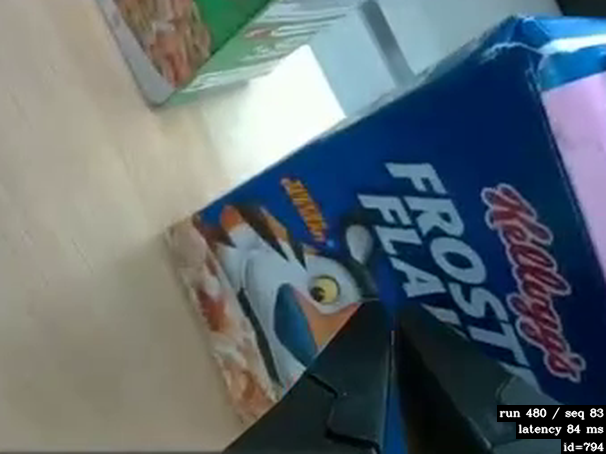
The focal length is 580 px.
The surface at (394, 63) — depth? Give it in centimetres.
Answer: 150.6 cm
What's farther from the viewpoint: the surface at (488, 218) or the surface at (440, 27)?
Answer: the surface at (440, 27)
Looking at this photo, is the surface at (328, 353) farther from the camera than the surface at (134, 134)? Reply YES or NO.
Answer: NO
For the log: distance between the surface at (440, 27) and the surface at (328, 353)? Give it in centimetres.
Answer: 171.5 cm
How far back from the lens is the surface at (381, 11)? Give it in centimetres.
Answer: 152.0 cm
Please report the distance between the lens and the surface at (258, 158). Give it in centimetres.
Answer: 19.4 cm
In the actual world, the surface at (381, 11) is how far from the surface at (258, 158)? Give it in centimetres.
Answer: 145.0 cm
